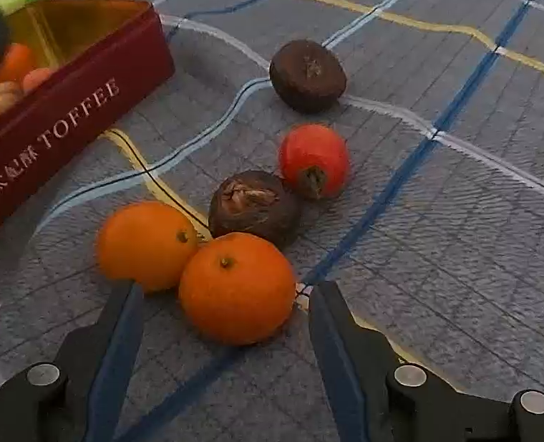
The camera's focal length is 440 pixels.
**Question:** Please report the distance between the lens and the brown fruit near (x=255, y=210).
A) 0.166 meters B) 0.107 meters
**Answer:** A

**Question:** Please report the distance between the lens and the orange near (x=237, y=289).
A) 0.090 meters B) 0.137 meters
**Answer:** B

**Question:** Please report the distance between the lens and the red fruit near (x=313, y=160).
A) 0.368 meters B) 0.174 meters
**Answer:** B

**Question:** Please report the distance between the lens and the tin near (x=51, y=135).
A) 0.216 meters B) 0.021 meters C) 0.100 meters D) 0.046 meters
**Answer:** A

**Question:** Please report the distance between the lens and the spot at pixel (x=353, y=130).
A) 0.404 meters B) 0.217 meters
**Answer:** B

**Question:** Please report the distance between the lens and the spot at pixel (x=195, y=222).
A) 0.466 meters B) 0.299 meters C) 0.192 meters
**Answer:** C

